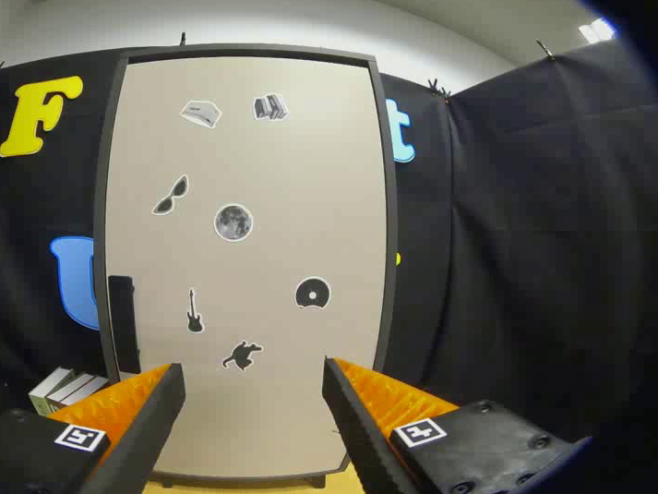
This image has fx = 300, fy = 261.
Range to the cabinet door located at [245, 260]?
13.6 inches
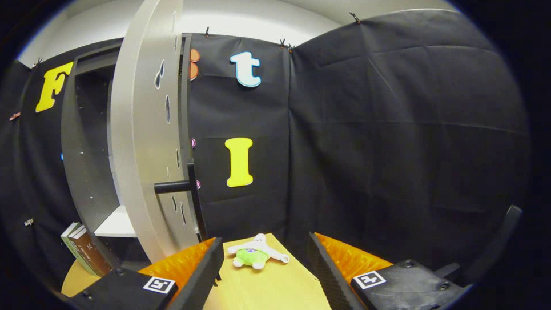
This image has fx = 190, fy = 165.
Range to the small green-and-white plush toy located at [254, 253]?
27.6 inches
